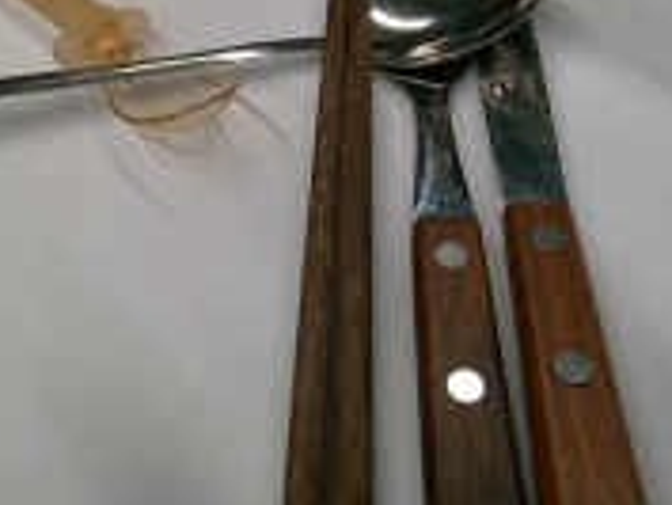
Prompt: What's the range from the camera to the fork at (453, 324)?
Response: Looks like 14.9 cm.

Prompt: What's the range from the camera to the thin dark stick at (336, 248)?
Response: Looks like 16.3 cm.

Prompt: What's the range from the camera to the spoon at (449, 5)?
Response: Looks like 19.4 cm.

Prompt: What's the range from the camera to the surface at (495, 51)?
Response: Looks like 19.7 cm.

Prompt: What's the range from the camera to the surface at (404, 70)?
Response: Looks like 19.7 cm.

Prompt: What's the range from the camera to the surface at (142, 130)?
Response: Looks like 19.3 cm.

